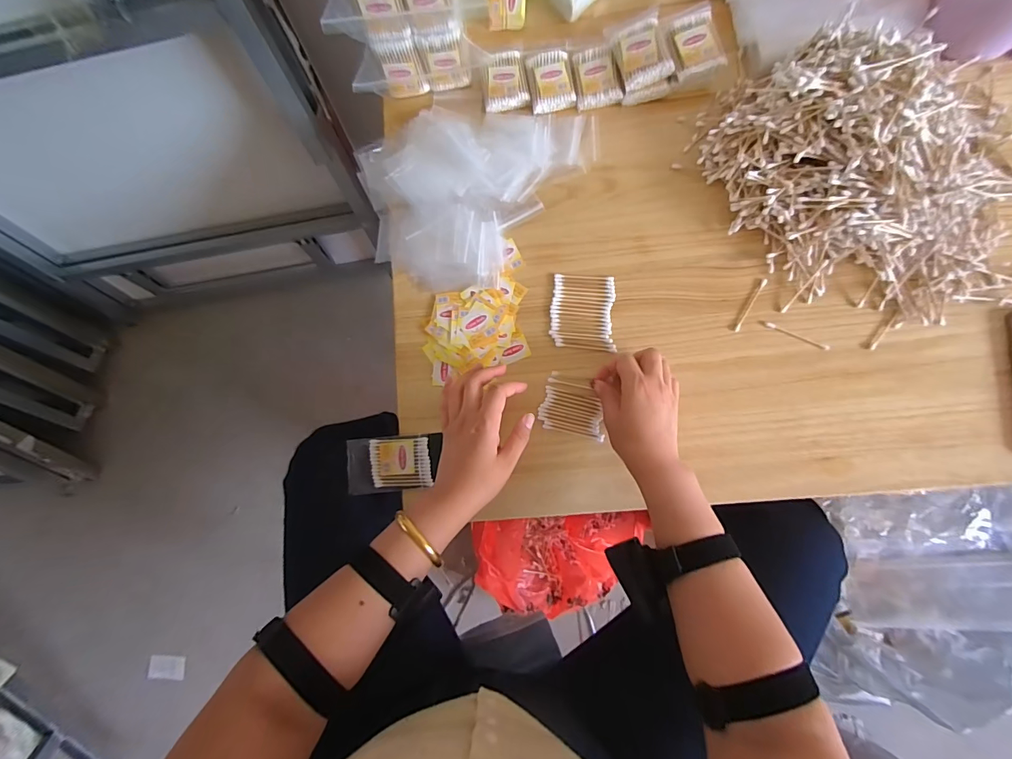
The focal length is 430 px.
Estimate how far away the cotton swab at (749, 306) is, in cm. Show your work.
Edge pixels: (765, 277), (733, 331)
Physical size ≈ 7.3 cm
Size in pixels = √((765 − 733)² + (331 − 277)²) = 63 px
Depth = focal length × physical size ÷ size in pixels = 430 × 7.3 ÷ 63 = 49.8 cm
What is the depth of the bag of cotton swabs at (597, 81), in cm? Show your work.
Edge pixels: (590, 46), (601, 108)
Physical size ≈ 7.9 cm
Size in pixels = √((601 − 590)² + (108 − 46)²) = 63 px
Depth = focal length × physical size ÷ size in pixels = 430 × 7.9 ÷ 63 = 53.9 cm
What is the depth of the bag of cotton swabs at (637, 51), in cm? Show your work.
Edge pixels: (626, 21), (650, 93)
Physical size ≈ 9.3 cm
Size in pixels = √((650 − 626)² + (93 − 21)²) = 76 px
Depth = focal length × physical size ÷ size in pixels = 430 × 9.3 ÷ 76 = 52.6 cm
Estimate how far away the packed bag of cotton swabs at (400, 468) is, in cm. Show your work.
Edge pixels: (346, 468), (439, 461)
Physical size ≈ 11.3 cm
Size in pixels = √((439 − 346)² + (468 − 461)²) = 93 px
Depth = focal length × physical size ÷ size in pixels = 430 × 11.3 ÷ 93 = 52.2 cm
